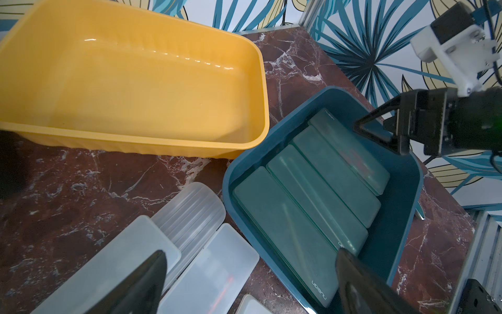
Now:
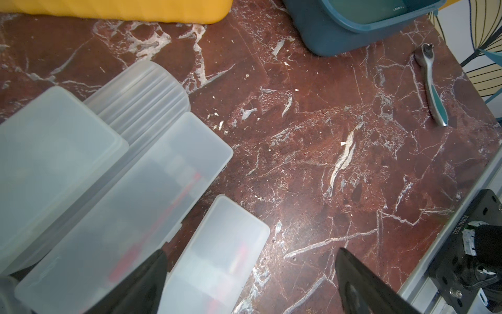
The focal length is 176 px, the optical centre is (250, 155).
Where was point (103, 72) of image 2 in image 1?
[162, 188]
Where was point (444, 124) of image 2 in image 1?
[422, 218]
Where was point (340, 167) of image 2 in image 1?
hidden
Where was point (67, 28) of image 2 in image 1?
[141, 156]
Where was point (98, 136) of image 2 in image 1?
[166, 253]
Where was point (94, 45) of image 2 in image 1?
[158, 167]
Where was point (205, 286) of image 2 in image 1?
out of view
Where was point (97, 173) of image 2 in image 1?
hidden
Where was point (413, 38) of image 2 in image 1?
hidden
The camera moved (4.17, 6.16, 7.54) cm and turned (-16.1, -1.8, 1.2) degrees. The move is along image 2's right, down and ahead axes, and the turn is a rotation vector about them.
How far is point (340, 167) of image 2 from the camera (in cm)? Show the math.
In image 1: hidden, so can't triangulate
Depth ≈ 25.3 cm
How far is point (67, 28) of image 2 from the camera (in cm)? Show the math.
In image 1: (141, 156)
Lens distortion: small, but non-square pixels can throw off triangulation
Depth ≈ 19.9 cm
